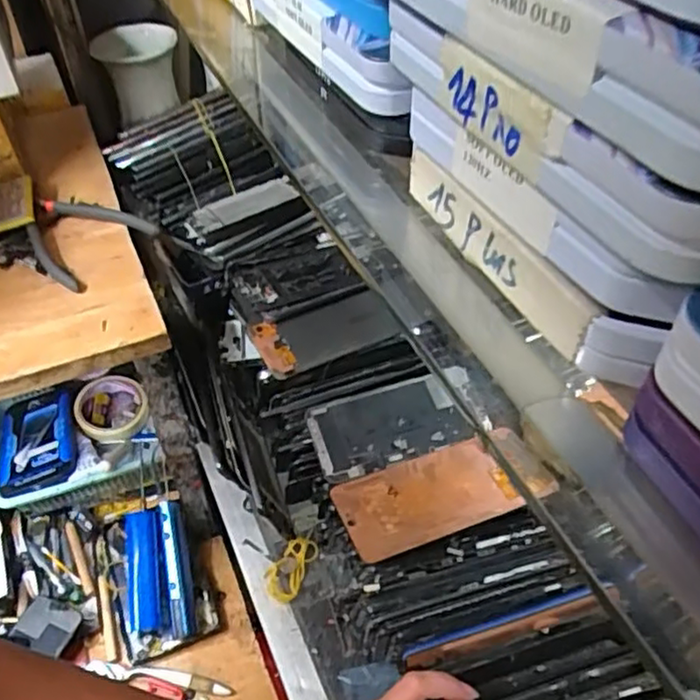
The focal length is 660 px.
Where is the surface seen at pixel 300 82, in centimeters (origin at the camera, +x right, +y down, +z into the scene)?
(-1.7, -9.1, 22.9)

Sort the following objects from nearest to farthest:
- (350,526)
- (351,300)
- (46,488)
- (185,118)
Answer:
(350,526) → (351,300) → (185,118) → (46,488)

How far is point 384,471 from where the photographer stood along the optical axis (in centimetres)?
51.6

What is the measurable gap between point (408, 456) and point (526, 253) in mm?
403

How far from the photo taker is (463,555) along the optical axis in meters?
0.481

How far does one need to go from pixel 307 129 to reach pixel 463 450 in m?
0.356

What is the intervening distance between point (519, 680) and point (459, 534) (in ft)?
0.329

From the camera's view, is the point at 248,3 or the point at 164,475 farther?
the point at 164,475

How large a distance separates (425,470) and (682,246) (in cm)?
42.8

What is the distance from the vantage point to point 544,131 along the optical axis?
12.0 centimetres

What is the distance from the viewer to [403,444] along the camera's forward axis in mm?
535

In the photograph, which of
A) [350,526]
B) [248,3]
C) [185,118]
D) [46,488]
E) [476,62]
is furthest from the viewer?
[46,488]

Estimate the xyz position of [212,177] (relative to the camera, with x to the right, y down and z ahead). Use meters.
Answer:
(-0.143, -0.178, 0.684)

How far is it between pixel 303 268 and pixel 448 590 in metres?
0.317

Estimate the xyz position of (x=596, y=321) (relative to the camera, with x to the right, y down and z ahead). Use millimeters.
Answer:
(46, -5, 128)

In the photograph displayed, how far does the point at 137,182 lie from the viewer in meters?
0.665

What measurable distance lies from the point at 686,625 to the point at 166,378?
1.513ft

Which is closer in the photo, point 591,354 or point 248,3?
point 591,354

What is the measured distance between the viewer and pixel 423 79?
0.155m

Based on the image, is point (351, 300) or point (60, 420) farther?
point (60, 420)

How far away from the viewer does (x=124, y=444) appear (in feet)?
2.774

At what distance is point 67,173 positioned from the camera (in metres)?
0.624

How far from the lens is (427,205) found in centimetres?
17.5
